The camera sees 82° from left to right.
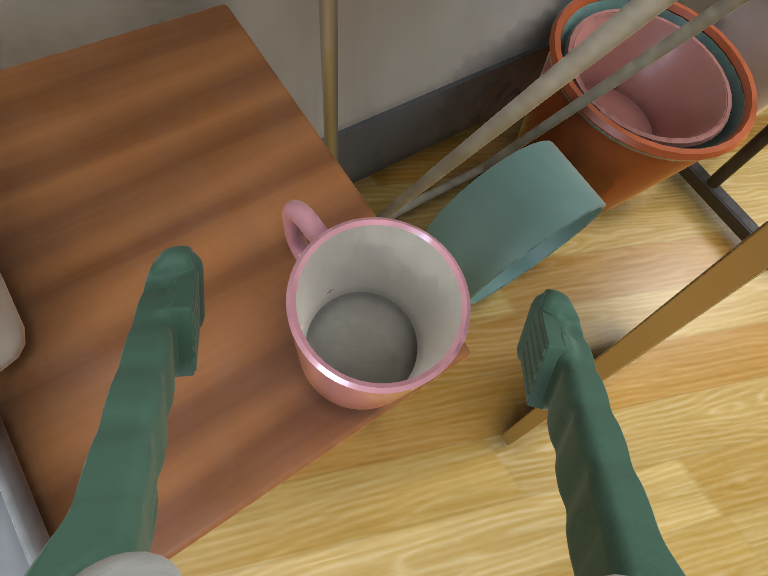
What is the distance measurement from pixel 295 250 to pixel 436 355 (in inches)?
4.06

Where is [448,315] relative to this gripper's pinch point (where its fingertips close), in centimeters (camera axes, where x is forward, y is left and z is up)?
(3.7, -3.7, -0.7)

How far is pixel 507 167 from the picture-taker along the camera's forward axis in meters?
0.57

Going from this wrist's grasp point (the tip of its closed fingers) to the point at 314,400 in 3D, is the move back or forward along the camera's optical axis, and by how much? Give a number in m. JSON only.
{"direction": "forward", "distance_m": 0.083}

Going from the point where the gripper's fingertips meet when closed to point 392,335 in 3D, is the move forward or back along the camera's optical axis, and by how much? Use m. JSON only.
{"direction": "forward", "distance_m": 0.097}

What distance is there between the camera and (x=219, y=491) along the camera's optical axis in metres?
0.24

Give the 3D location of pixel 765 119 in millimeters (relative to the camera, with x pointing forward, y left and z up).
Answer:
(1026, -881, 389)

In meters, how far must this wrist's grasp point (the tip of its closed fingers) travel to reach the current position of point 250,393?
0.12

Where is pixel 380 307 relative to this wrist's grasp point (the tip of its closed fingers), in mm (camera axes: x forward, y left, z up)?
(102, -3, -6)

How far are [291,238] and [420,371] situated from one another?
10.1 cm

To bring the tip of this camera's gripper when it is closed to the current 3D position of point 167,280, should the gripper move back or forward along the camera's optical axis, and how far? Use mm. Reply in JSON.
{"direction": "back", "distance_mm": 32}

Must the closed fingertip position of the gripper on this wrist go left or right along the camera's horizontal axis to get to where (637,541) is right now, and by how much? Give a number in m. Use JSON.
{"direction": "right", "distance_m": 0.053}

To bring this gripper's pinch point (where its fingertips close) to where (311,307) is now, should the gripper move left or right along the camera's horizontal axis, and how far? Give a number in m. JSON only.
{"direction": "left", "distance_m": 0.035}

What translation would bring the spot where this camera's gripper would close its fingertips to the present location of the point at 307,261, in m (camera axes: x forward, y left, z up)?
(0.017, 0.028, 0.018)

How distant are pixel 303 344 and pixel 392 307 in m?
0.11

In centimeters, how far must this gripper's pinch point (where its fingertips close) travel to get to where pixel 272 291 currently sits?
12.1

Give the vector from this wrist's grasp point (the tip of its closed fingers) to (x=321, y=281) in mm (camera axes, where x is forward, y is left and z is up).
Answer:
(59, 28, 10)

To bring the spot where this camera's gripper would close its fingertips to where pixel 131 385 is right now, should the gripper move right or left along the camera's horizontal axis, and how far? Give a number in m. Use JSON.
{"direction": "left", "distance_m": 0.051}

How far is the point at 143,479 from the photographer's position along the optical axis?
0.08 m

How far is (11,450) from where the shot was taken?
0.733 feet
